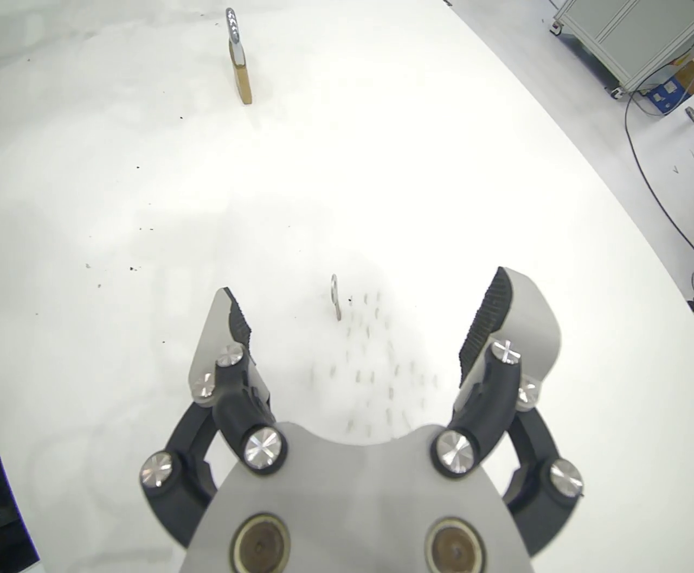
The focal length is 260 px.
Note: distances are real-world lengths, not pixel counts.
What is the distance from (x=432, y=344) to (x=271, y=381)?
11.6 cm

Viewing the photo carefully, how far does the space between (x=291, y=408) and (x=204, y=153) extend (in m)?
0.212

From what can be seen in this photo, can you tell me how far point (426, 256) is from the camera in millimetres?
216

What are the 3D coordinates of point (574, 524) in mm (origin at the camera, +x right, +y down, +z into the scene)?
(164, 189, 168)

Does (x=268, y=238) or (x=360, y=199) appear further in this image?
(x=360, y=199)

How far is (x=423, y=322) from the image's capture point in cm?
19.6

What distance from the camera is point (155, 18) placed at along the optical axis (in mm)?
255

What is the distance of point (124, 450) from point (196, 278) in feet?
0.372

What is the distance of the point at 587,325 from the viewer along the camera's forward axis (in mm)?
226

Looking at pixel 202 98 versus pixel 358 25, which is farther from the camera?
pixel 358 25

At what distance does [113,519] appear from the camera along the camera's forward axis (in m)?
0.124

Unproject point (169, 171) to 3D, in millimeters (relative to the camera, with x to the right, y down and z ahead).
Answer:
(-150, -82, 199)

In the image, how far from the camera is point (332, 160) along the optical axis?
232mm

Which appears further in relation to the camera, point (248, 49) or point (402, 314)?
point (248, 49)

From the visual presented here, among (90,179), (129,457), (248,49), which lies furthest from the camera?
(248,49)

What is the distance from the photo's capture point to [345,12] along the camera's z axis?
0.320 m

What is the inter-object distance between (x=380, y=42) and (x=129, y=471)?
474 millimetres

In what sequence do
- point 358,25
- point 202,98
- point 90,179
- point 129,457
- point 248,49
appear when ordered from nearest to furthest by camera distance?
point 129,457 → point 90,179 → point 202,98 → point 248,49 → point 358,25

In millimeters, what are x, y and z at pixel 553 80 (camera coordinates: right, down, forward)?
(1543, -1495, 1875)

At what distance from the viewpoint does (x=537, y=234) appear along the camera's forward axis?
25.0cm

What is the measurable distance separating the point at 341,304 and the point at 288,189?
106 mm

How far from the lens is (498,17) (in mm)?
2096

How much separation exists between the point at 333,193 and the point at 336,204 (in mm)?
11
